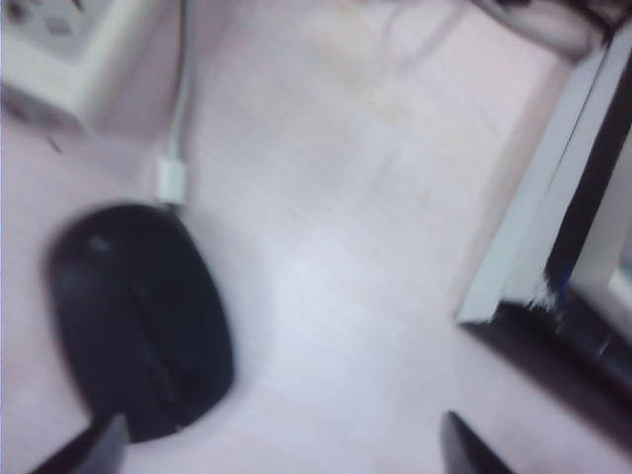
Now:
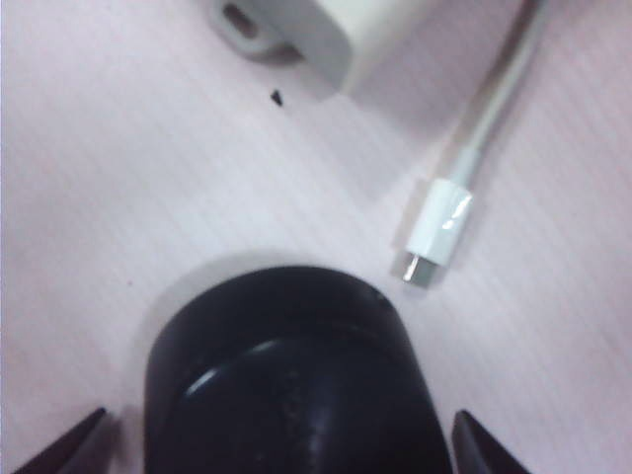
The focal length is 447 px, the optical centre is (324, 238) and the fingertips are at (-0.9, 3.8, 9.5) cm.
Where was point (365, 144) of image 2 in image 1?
[115, 154]
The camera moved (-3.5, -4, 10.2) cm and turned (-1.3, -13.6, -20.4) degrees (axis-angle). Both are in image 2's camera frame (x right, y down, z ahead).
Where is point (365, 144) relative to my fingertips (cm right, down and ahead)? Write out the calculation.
Same point in image 1: (115, 154)
Lens distortion: small
Without the rotation = (115, 154) rotated by (1.3, 13.6, 20.4) degrees = (271, 104)
Disparity in x = 271 - 365 = -94 px
Pixels from centre = 271 - 324 = -53 px
Depth = (focal length × move right - pixels from centre × move ahead) / disparity = (447 × (-3.5) - (-53) × 10.2) / (-94) = (-1564.5 - (-540.6)) / (-94) = -1023.9 / (-94) = 10.9 cm
Right of the camera = (x - centre x) × depth / focal length = (365 - 324) × 10.9 / 447 = 1.0 cm
Down from the camera = (y - centre y) × depth / focal length = (144 - 238) × 10.9 / 447 = -2.3 cm
From the fingertips = (right, down, depth) - fingertips = (1.0, -2.3, 10.9) - (-0.9, 3.8, 9.5) = (1.9, -6.1, 1.4) cm
If I closed now, would that point be between the fingertips? no
